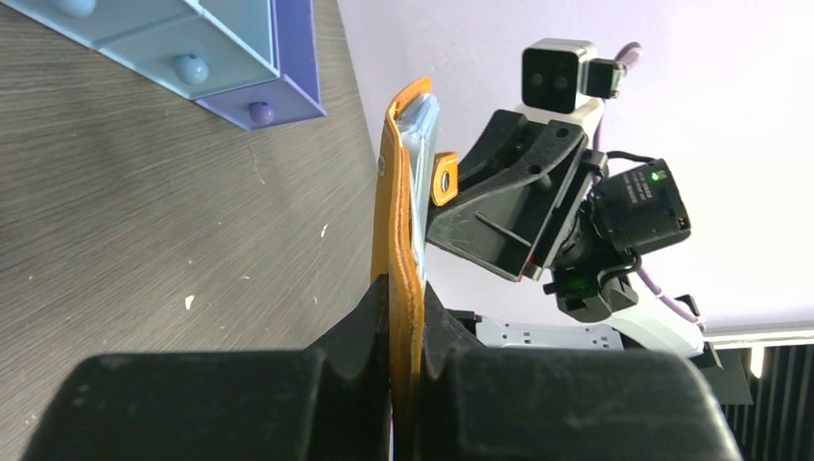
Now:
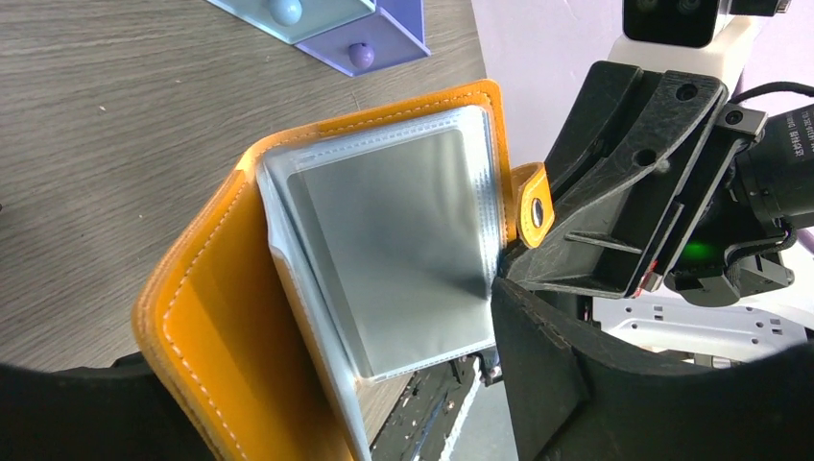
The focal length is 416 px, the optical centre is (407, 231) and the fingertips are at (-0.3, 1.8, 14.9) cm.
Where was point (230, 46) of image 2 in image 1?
[129, 100]
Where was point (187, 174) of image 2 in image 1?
[84, 230]
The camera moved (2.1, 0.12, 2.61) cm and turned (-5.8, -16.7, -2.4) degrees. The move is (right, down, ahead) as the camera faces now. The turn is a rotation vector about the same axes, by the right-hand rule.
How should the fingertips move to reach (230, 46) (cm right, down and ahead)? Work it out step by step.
Same point in image 1: (129, 100)
Lens distortion: small
Corrected for the turn = (129, 100) rotated by (5.8, 16.7, 2.4) degrees = (279, 65)
Shift in x = 279 - 230 = 49 px
Pixels from centre = 279 - 407 = -128 px
Depth = (focal length * move right - pixels from centre * move ahead) / shift = (416 * 2.1 - (-128) * 2.61) / 49 = (873.6 - (-334.08)) / 49 = 1207.68 / 49 = 24.6 cm
Right of the camera = (x - centre x) * depth / focal length = (230 - 407) * 24.6 / 416 = -10.5 cm
Down from the camera = (y - centre y) * depth / focal length = (46 - 231) * 24.6 / 416 = -10.9 cm
From the fingertips = (right, down, depth) - fingertips = (-10.5, -10.9, 24.6) - (-0.3, 1.8, 14.9) = (-10.2, -12.7, 9.7) cm
Between the fingers? no
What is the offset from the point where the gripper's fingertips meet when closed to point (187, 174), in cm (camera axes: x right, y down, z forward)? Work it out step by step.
Same point in image 1: (84, 230)
Lens distortion: small
Corrected for the turn = (84, 230) rotated by (5.8, 16.7, 2.4) degrees = (246, 182)
Shift in x = 246 - 187 = 59 px
Pixels from centre = 246 - 407 = -161 px
Depth = (focal length * move right - pixels from centre * move ahead) / shift = (416 * 2.1 - (-161) * 2.61) / 59 = (873.6 - (-420.21)) / 59 = 1293.81 / 59 = 21.9 cm
Right of the camera = (x - centre x) * depth / focal length = (187 - 407) * 21.9 / 416 = -11.6 cm
Down from the camera = (y - centre y) * depth / focal length = (174 - 231) * 21.9 / 416 = -3.0 cm
From the fingertips = (right, down, depth) - fingertips = (-11.6, -3.0, 21.9) - (-0.3, 1.8, 14.9) = (-11.3, -4.8, 7.0) cm
Between the fingers? no
